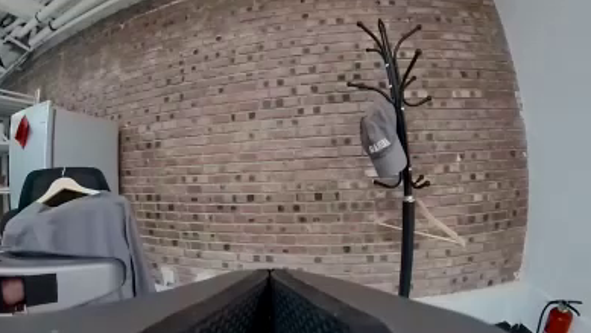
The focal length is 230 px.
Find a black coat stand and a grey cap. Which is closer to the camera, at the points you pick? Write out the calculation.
Black coat stand: pixel (383, 47), depth ≈ 92.2 cm
Grey cap: pixel (379, 125), depth ≈ 80.3 cm
Depths: 80.3 < 92.2
Closer to the camera: grey cap
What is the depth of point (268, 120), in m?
1.323
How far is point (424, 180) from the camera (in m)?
1.141
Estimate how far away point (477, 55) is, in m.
1.102
